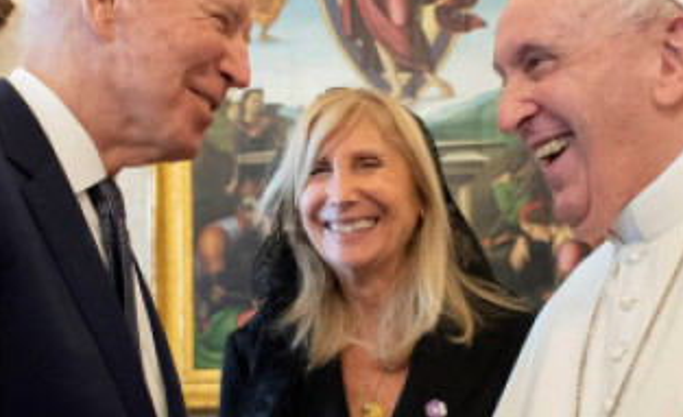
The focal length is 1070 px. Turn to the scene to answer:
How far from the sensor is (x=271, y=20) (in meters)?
4.53

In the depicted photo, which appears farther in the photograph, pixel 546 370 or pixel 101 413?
pixel 546 370

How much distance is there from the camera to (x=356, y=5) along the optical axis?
14.8 feet

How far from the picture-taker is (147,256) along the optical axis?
4.45 metres

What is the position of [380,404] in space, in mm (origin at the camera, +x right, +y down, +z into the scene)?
(81, 404, 2175)

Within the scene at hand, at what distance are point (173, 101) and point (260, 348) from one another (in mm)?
810

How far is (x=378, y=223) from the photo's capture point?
2335mm

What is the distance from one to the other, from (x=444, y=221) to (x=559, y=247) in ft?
6.11

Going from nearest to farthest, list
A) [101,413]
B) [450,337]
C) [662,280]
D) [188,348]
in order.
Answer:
[101,413]
[662,280]
[450,337]
[188,348]

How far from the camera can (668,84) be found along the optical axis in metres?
1.66

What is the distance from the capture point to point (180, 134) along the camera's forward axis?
1.69 meters

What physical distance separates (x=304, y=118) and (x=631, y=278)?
993mm

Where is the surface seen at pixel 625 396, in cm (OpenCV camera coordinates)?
(42, 28, 155)

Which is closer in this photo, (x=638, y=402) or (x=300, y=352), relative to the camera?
(x=638, y=402)

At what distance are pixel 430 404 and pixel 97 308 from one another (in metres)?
0.94

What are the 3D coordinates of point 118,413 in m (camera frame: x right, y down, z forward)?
(-0.26, 0.24, 1.25)

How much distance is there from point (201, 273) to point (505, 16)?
8.93ft

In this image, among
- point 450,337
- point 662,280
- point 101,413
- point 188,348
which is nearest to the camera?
point 101,413

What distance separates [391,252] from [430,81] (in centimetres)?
216

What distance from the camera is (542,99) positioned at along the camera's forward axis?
1.72 meters

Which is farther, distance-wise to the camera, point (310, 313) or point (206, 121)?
point (310, 313)

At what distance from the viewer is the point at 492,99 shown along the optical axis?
14.2 feet

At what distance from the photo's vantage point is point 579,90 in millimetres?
1670
